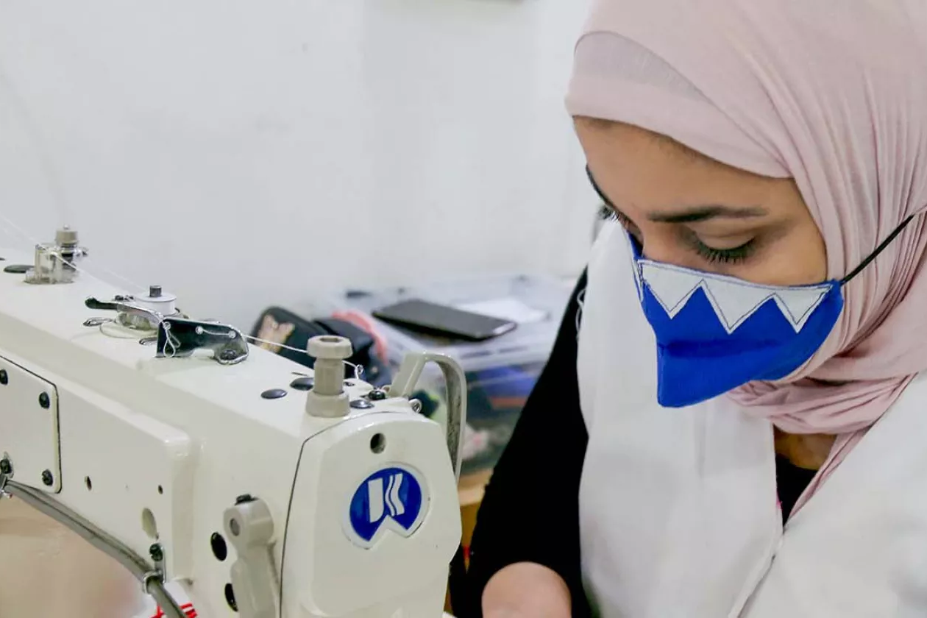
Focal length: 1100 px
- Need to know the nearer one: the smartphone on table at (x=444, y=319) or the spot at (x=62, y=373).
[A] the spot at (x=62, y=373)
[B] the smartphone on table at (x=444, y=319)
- A
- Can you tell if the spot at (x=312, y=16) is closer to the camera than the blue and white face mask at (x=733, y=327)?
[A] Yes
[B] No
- B
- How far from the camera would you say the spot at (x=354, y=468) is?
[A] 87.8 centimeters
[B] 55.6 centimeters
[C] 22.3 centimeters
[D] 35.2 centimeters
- B
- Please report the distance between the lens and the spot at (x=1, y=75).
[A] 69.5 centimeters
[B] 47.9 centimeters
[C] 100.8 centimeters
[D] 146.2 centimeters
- C
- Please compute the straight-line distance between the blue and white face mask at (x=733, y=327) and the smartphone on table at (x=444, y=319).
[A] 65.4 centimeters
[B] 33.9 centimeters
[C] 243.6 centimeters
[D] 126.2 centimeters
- A
